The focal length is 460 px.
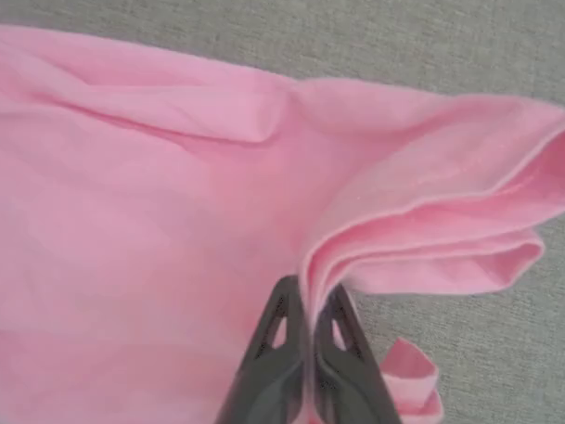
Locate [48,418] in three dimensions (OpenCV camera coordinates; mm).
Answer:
(-82, 73, 157)

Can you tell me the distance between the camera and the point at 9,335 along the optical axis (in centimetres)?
15.7

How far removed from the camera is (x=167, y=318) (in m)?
0.159

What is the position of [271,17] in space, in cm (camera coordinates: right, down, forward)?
(-0.4, -7.6, 18.6)

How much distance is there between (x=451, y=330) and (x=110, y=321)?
0.130m

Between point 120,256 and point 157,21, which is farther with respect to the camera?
point 157,21

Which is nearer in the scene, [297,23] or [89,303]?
[89,303]

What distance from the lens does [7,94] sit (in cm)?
15.8

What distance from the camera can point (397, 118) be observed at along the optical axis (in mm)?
160

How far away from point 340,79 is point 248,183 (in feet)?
0.163

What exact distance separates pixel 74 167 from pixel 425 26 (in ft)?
0.480

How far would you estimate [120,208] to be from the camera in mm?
162

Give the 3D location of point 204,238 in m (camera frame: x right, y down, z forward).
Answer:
(-0.027, 0.010, 0.163)

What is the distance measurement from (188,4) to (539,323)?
19.0 cm

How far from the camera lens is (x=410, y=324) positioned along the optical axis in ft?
0.586

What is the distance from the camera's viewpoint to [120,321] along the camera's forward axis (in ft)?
0.521

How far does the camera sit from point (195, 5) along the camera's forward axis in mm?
184

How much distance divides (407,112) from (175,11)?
0.320 ft

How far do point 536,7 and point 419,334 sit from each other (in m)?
0.147

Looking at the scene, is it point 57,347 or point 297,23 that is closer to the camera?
point 57,347

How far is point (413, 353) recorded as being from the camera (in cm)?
17.6
